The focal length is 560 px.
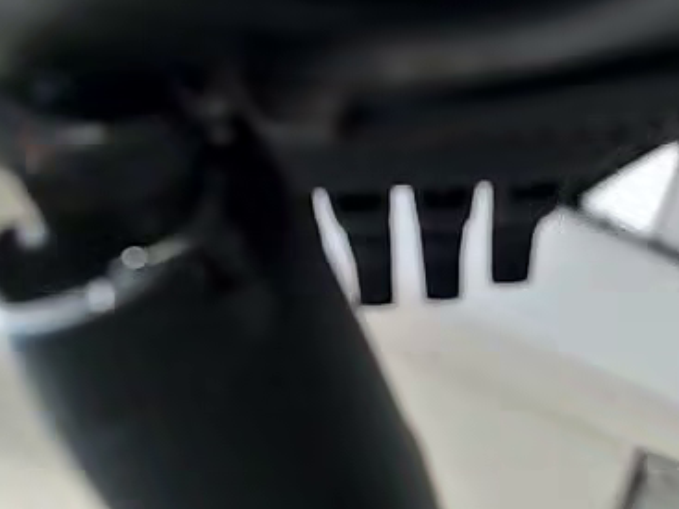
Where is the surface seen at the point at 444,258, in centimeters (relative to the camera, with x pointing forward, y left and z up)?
(14.2, -2.7, -0.1)

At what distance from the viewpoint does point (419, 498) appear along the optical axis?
7.4 centimetres

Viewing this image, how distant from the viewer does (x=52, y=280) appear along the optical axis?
0.198ft

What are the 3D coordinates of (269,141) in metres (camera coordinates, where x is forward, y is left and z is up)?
(0.059, 0.007, 0.011)

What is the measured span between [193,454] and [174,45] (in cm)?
3.9

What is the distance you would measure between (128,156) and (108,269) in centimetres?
1.2

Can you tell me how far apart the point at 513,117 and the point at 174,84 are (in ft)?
0.108

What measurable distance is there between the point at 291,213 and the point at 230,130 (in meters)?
0.010

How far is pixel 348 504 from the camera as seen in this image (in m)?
0.063

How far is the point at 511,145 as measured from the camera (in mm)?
62

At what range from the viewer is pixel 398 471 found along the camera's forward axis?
0.225 ft

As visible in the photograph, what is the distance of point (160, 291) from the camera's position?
5.5 centimetres

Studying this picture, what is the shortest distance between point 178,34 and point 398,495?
5.5 centimetres

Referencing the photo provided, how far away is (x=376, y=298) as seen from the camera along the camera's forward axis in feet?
0.518

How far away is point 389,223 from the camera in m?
0.140

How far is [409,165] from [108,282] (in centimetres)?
3.4

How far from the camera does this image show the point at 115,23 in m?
0.051

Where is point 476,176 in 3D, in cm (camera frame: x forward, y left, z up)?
(6.8, -1.7, 1.0)
